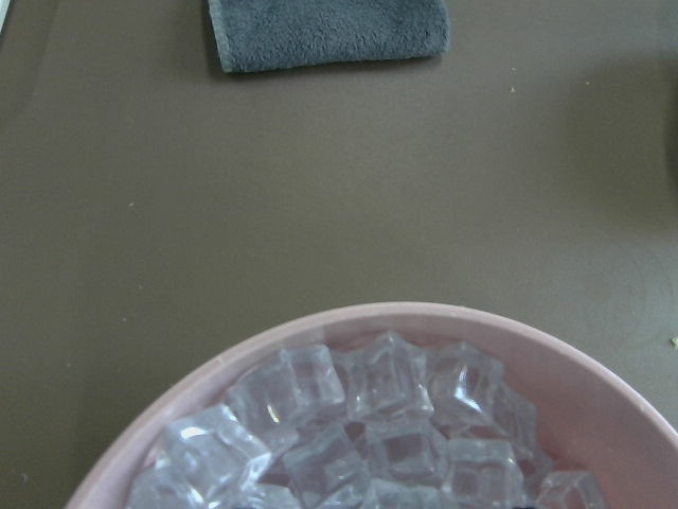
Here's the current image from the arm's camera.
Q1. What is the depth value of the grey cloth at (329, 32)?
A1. About 25.1 centimetres from the camera.

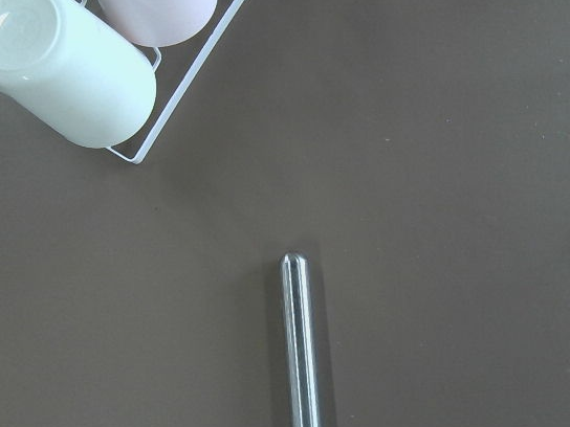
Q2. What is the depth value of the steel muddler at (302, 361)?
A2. About 37.7 centimetres from the camera.

